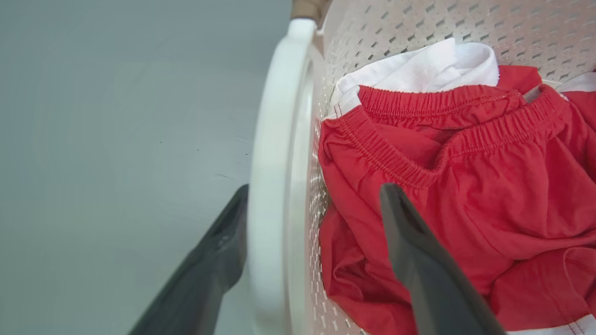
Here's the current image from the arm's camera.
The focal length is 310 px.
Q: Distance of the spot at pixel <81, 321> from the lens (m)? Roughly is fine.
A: Estimated at 0.24 meters.
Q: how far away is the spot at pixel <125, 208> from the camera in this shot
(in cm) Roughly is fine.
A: 25 centimeters from the camera.
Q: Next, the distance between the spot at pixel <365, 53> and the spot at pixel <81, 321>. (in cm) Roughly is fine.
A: approx 29 centimeters
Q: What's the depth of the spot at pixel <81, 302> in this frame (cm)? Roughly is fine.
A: It's 24 centimeters away.
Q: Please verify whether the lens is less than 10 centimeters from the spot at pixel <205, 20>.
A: No
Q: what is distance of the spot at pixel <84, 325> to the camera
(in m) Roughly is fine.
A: It's about 0.24 meters away.
